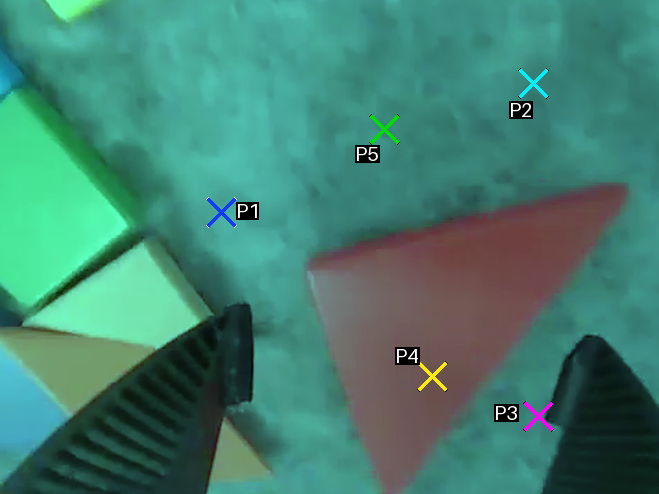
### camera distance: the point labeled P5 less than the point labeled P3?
Yes

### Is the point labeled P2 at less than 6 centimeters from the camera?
No

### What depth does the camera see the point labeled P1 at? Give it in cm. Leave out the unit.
13.9

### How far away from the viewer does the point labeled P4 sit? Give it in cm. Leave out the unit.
15.1

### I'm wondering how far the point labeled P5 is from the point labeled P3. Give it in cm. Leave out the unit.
8.4

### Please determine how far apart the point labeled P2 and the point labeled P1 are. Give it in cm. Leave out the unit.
7.1

